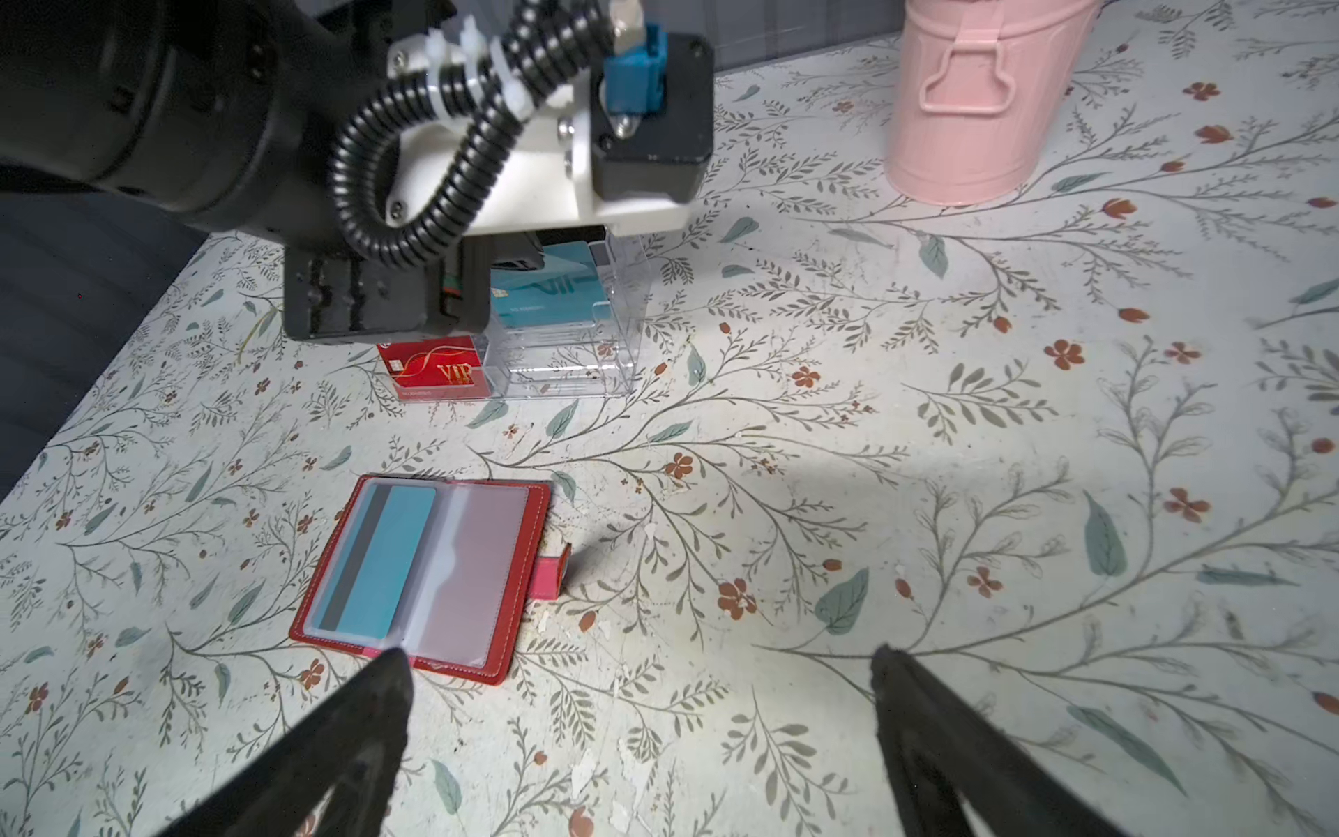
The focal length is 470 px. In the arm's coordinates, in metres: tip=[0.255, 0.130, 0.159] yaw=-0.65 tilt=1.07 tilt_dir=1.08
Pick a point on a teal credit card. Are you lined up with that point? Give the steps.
Teal credit card: pixel (555, 294)
Spot straight below the gripper: (732, 710)
Error right in the image ≈ -0.086 m
Error up in the image ≈ 0.221 m
Image right, in the arm's axes = (cos(yaw), sin(yaw)) = (cos(-0.65), sin(-0.65)) = (0.796, -0.605)
Image up, in the arm's axes = (-sin(yaw), cos(yaw)) = (0.605, 0.796)
Move = error right · image right + error up · image up = -0.086 · (0.796, -0.605) + 0.221 · (0.605, 0.796) = (0.065, 0.228) m
Target = tip + move = (0.255, 0.130) + (0.065, 0.228) = (0.320, 0.358) m
Distance to move = √(0.065² + 0.228²) = 0.237 m
Lined up (within 0.02 m)? 0.237 ≥ 0.02, so no
